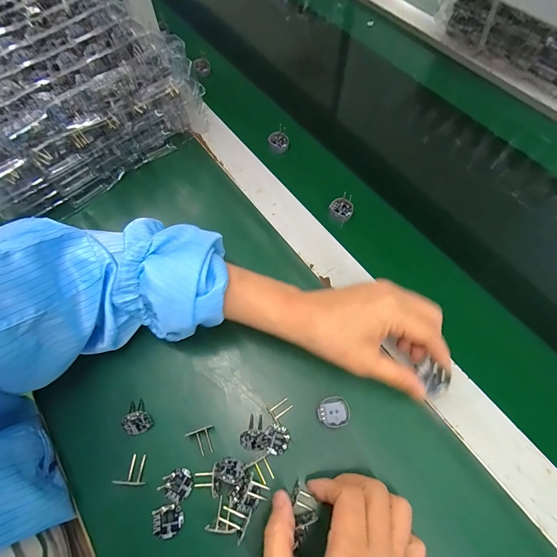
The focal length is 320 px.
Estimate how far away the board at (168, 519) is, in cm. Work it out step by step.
Opposite edges: (168, 504), (168, 539)
Actual size ≈ 2.9 cm
Size in pixels = 539 - 504 = 35 px
Depth = focal length · actual size / size in pixels = 320 · 2.9 / 35 = 26.5 cm
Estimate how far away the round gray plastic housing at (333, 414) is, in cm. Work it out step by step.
Opposite edges: (316, 412), (350, 412)
Actual size ≈ 3.1 cm
Size in pixels = 350 - 316 = 34 px
Depth = focal length · actual size / size in pixels = 320 · 3.1 / 34 = 29.2 cm
